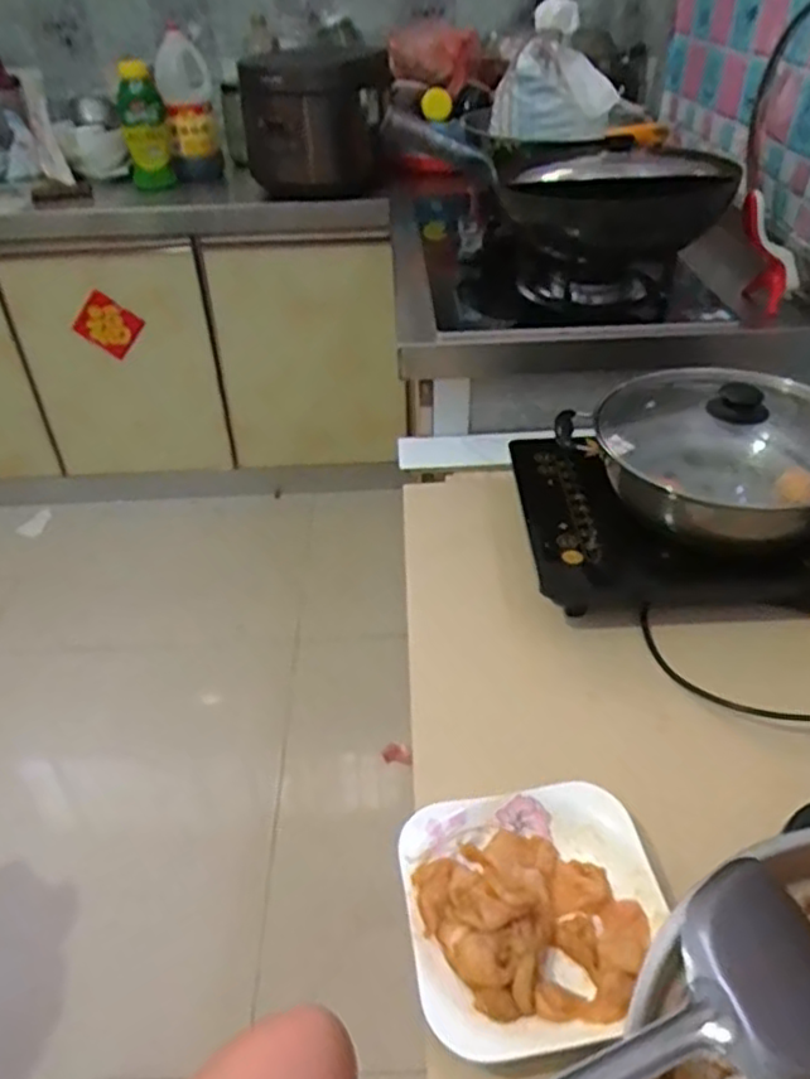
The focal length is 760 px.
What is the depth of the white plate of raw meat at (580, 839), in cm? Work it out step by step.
Opposite edges: (531, 788), (531, 1058)
Physical span ≈ 19.0 cm
Span in pixels = 1058 - 788 = 270 px
Depth = focal length * physical span / span in pixels = 760 * 19.0 / 270 = 53.5 cm
